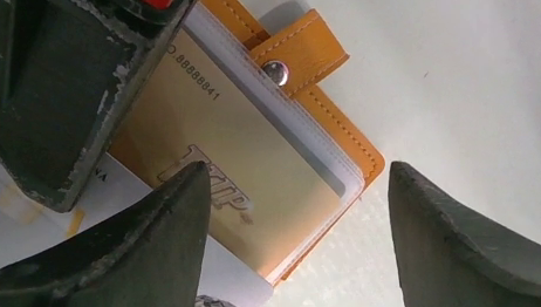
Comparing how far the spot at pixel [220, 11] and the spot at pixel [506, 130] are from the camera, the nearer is the spot at pixel [220, 11].
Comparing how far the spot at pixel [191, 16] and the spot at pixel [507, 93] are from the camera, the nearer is the spot at pixel [191, 16].
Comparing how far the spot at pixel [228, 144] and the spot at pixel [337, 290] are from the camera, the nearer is the spot at pixel [228, 144].
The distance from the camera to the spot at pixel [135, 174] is 6.2 inches.
